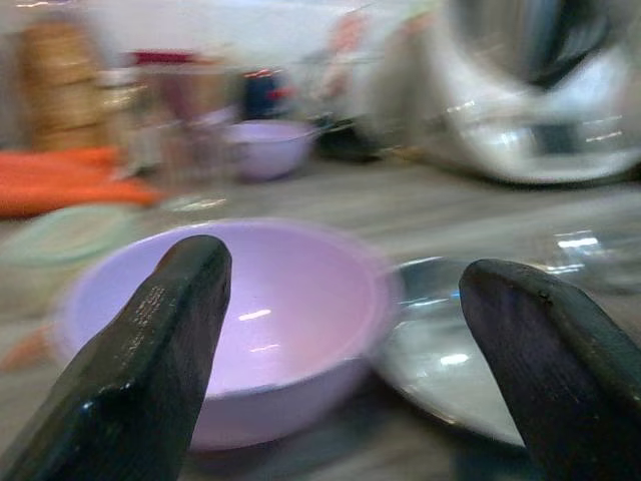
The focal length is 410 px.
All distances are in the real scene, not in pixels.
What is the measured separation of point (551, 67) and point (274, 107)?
394 mm

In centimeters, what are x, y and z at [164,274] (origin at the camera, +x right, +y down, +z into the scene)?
(-3.1, 0.7, 7.8)

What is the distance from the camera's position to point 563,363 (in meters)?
0.067

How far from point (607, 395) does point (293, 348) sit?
0.531 feet

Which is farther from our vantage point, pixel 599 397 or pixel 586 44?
pixel 586 44

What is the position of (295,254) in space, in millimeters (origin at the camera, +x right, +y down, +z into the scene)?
(-17, 9, 230)

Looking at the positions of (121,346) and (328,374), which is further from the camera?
(328,374)

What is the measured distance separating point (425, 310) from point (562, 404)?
0.596ft

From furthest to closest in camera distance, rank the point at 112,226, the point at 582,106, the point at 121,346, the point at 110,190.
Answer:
1. the point at 582,106
2. the point at 110,190
3. the point at 112,226
4. the point at 121,346

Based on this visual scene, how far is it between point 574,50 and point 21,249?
638 millimetres

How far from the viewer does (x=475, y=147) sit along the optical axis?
0.529 m

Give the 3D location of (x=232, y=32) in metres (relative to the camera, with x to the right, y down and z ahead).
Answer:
(-0.149, -0.328, 0.650)

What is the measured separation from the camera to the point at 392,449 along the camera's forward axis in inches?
6.87

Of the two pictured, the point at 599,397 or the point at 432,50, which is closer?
the point at 599,397

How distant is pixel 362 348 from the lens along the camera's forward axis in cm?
14.4

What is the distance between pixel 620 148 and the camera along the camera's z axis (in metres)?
0.567

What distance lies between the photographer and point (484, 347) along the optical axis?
9.5 centimetres

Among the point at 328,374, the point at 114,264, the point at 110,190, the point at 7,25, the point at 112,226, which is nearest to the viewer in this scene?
the point at 328,374

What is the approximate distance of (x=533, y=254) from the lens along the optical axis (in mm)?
350

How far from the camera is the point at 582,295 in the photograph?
7.6 cm

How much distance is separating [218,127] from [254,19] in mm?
402

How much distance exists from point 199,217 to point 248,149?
6.15 inches

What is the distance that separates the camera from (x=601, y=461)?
6.0 centimetres
